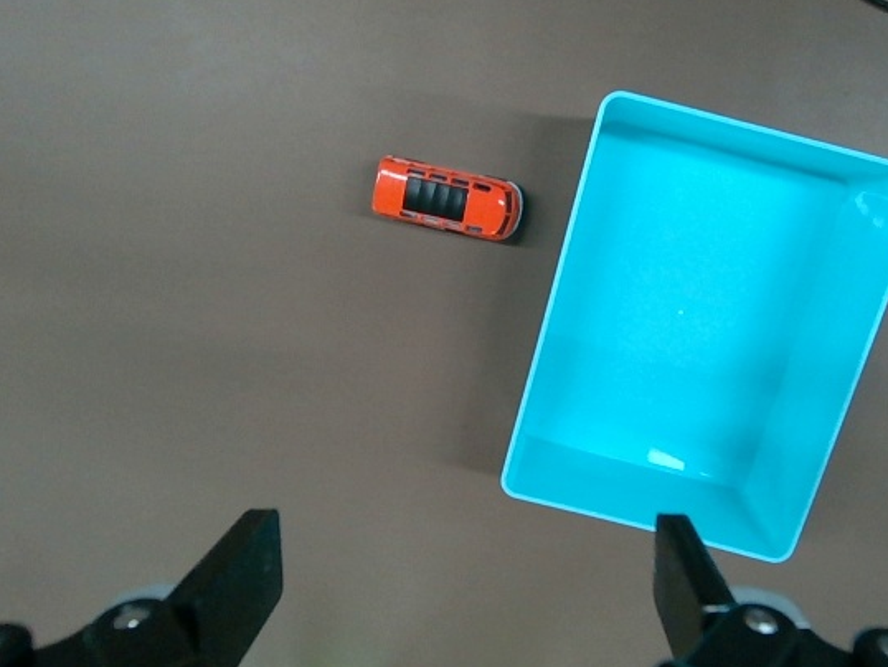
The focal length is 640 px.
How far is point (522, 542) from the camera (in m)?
0.625
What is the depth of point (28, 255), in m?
0.597
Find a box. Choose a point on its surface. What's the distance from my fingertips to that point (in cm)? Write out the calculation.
Where the fingertips would meet: pixel (473, 529), depth ≈ 16.4 cm
Box: pixel (710, 312), depth ≈ 57.2 cm
Ahead = object depth − fingertip depth = 57.2 − 16.4 = 40.8 cm
Right of the fingertips ≈ 18.5 cm
Down from the fingertips ≈ -4.5 cm
Total distance = √(ahead² + right² + down²) = √(40.8² + 18.5² + (-4.5)²) = 45.0 cm
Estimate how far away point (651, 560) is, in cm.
62.1
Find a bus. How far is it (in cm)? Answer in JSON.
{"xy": [446, 200], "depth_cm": 51.3}
